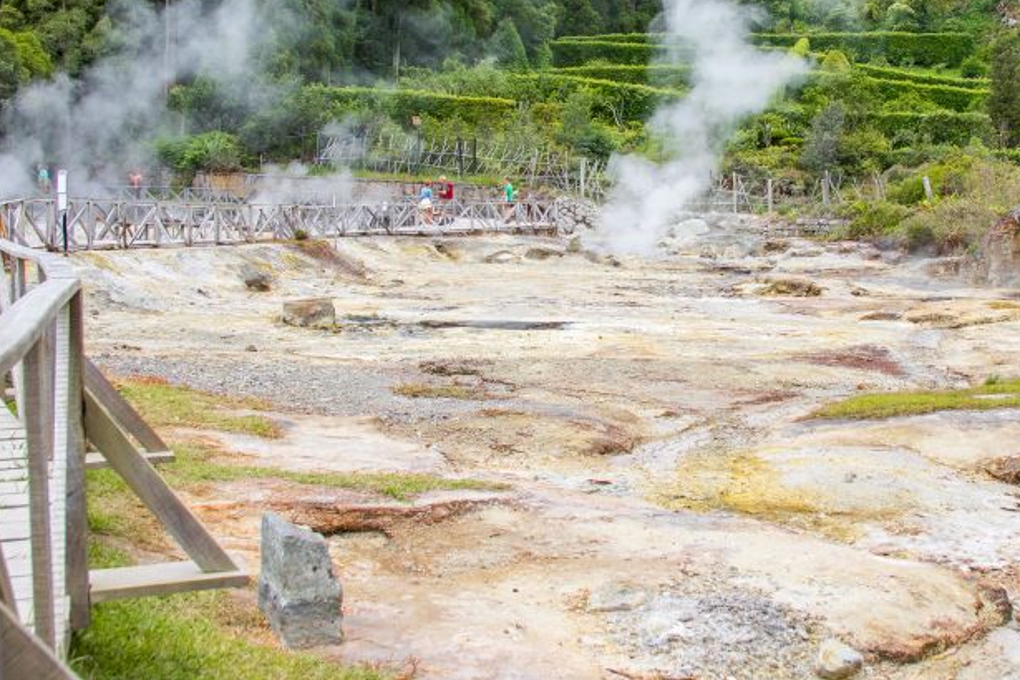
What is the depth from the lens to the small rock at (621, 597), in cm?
670.3
